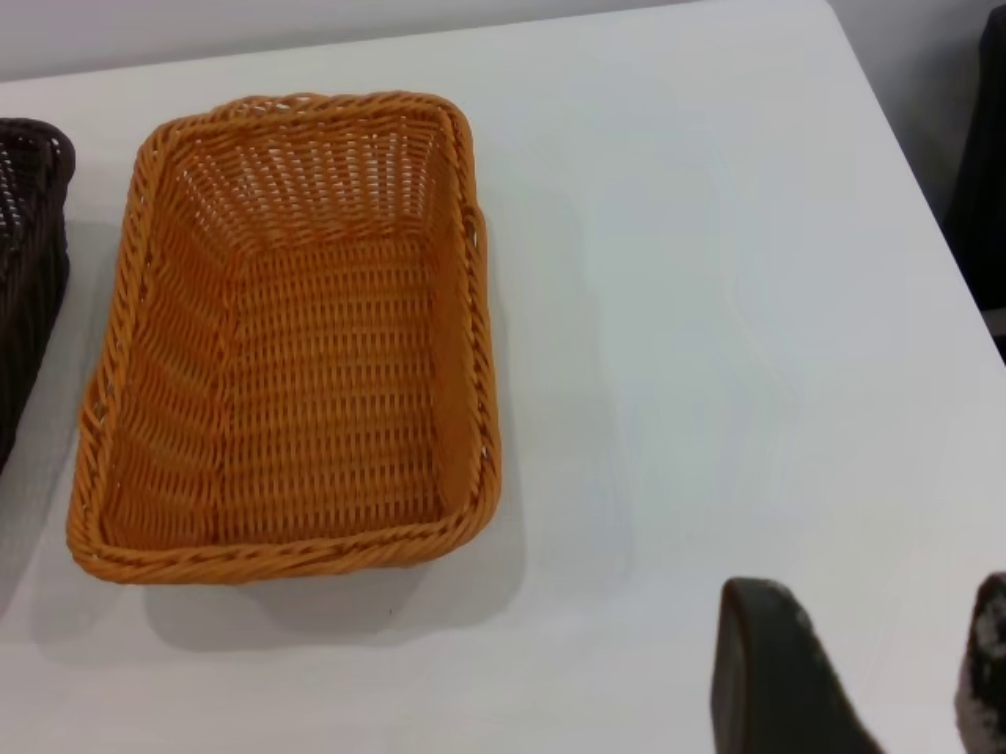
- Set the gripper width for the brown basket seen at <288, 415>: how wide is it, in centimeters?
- The brown basket seen at <288, 415> has a width of 19.4cm.
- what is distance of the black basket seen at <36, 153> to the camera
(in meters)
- The black basket seen at <36, 153> is at a depth of 0.578m.
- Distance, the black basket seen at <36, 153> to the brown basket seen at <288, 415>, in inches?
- The Euclidean distance from the black basket seen at <36, 153> to the brown basket seen at <288, 415> measures 8.8in.
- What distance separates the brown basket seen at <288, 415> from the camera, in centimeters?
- In this image, the depth of the brown basket seen at <288, 415> is roughly 54.3cm.
